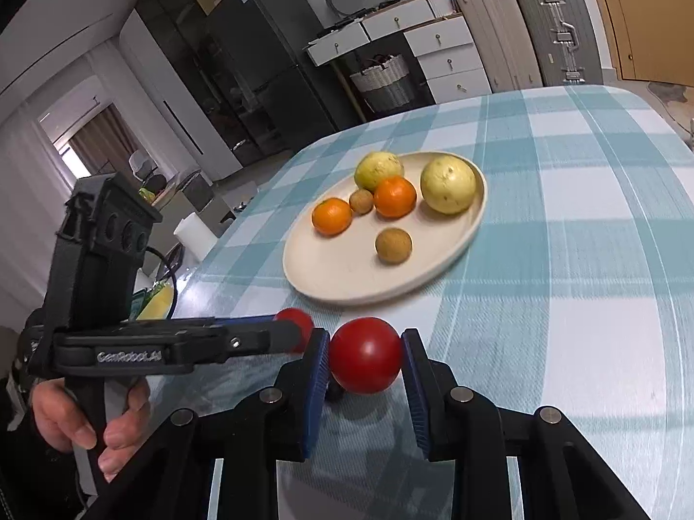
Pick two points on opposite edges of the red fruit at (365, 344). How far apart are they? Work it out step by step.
Real span ≈ 3.0 cm
Opposite edges: (365, 317), (365, 393)
Span in pixels = 393 - 317 = 76 px
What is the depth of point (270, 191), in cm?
53.3
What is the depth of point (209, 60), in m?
1.828
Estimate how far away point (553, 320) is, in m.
0.149
